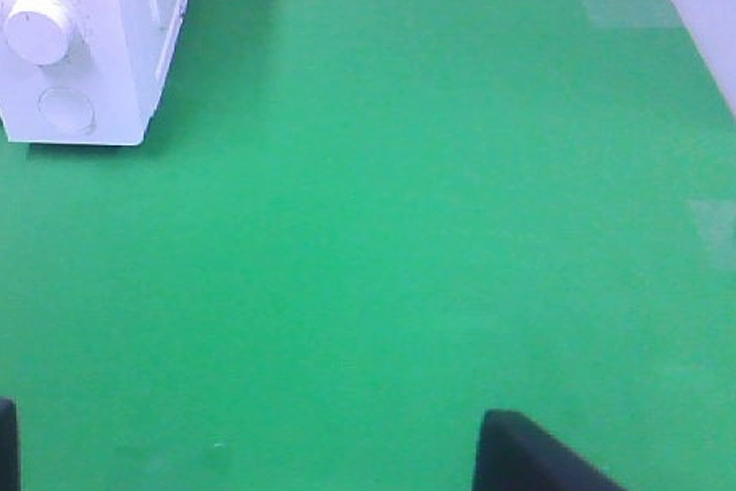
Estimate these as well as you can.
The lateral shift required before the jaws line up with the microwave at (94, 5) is 82 millimeters to the left.
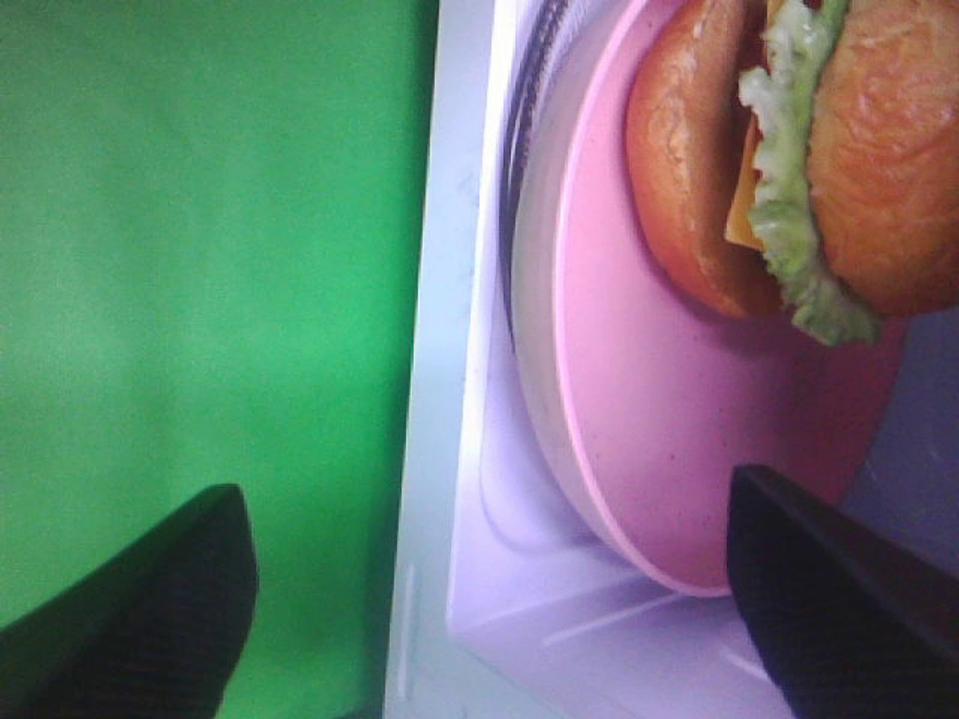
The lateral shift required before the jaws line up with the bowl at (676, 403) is 72 millimeters to the right.
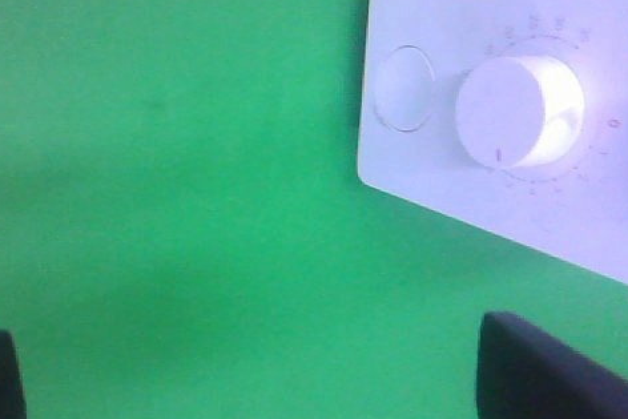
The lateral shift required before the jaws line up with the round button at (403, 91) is 70 millimeters to the right.
